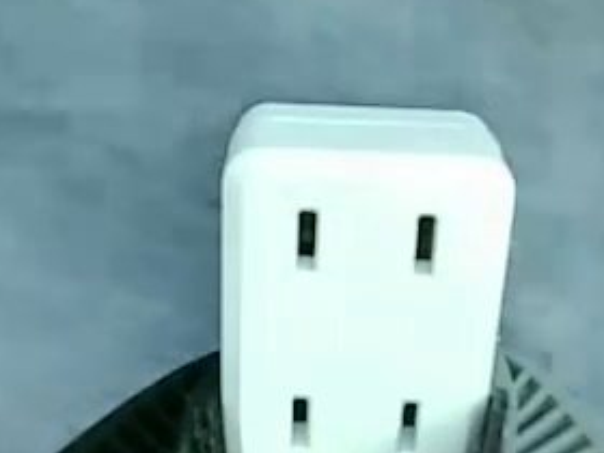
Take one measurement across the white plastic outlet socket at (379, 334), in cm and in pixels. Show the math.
True span ≈ 3.1 cm
Endpoints: (222, 329), (494, 338)
Span in pixels = √((494 − 222)² + (338 − 329)²) = 272 px
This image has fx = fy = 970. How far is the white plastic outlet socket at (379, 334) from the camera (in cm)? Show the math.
Distance = focal length × true span ÷ span in pixels = 970 × 3.1 ÷ 272 = 11.1 cm
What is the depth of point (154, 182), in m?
0.129
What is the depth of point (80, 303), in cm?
13.6
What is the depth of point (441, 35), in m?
0.120
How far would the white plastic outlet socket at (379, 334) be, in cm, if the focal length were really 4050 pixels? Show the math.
Distance = focal length × true span ÷ span in pixels = 4050 × 3.1 ÷ 272 = 46.2 cm
